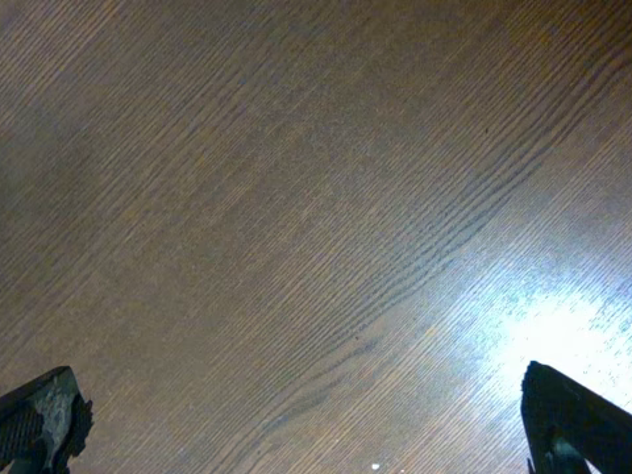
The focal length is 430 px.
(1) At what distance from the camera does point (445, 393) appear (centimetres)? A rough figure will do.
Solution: The distance between the lens and point (445, 393) is 30 centimetres.
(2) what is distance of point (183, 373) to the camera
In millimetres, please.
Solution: From the lens, point (183, 373) is about 279 millimetres away.
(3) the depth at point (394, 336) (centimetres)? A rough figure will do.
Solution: In camera coordinates, point (394, 336) has a depth of 30 centimetres.
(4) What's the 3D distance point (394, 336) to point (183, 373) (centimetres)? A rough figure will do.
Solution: The distance separating point (394, 336) and point (183, 373) is roughly 14 centimetres.
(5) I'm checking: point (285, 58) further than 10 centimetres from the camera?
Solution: Yes
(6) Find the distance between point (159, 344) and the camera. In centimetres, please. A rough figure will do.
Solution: Measured from the camera, point (159, 344) is 28 centimetres away.
